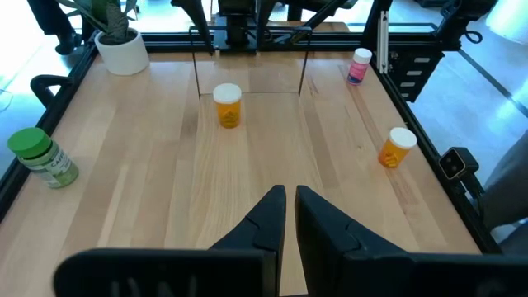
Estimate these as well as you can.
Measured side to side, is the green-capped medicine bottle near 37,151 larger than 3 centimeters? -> Yes.
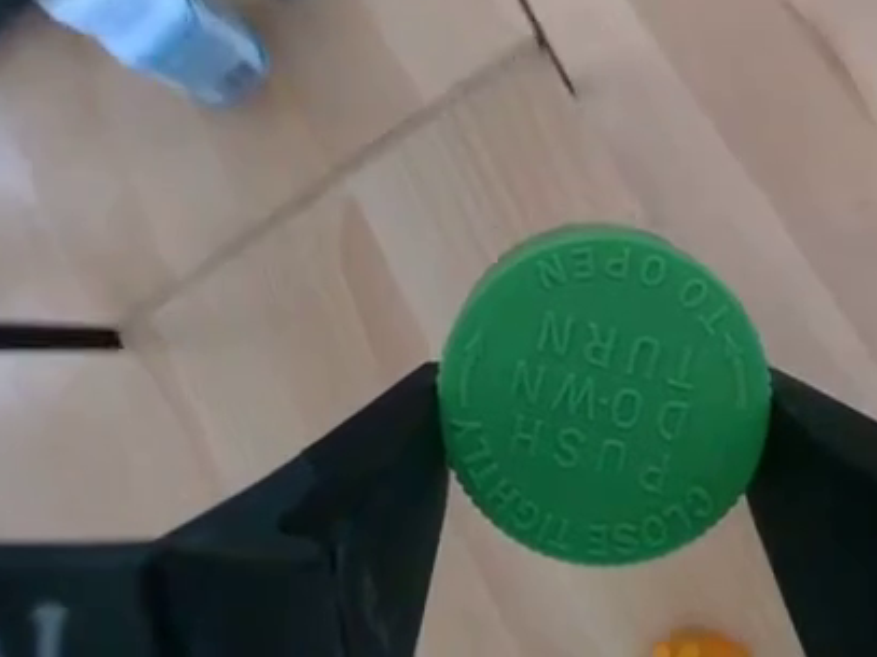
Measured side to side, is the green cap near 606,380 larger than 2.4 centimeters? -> Yes.
